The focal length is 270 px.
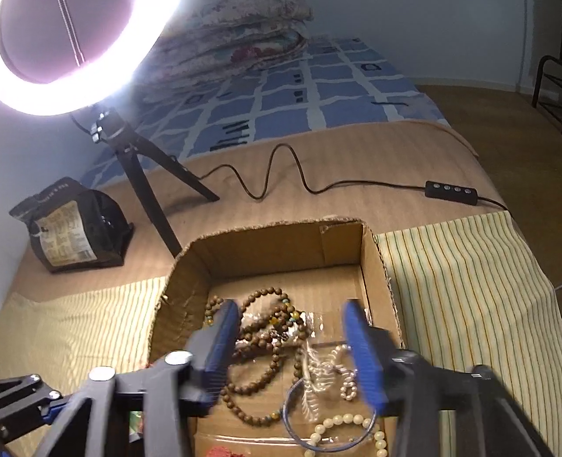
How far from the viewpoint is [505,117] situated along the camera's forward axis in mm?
911

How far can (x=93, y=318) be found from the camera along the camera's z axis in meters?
0.284

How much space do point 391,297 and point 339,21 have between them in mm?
1436

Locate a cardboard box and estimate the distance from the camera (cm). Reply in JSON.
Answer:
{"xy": [271, 246], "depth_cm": 24.1}

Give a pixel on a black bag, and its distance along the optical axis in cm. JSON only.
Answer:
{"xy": [74, 233], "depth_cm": 32.2}

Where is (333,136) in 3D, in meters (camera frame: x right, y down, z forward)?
(0.086, -0.152, 0.423)

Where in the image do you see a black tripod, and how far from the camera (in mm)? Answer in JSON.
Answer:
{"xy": [139, 172], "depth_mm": 267}

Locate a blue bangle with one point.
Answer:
(328, 416)

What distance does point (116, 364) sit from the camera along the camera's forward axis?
23.4cm

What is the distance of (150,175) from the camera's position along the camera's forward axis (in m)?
0.495

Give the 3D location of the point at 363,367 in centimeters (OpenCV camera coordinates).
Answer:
(2.8, 4.8, 8.1)

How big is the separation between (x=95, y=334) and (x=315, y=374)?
277 millimetres

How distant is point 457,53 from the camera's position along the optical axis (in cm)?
106.2

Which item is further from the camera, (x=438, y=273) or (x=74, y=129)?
(x=74, y=129)

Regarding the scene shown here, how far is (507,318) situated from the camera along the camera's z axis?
0.169 m

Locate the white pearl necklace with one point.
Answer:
(323,372)

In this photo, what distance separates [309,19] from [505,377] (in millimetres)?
1055

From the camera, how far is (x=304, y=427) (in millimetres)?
164

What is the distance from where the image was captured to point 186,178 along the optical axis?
0.342m

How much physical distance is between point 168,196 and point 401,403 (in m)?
0.438

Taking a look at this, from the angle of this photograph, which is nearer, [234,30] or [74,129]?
[74,129]

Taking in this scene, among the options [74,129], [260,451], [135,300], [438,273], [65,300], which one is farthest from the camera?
[74,129]
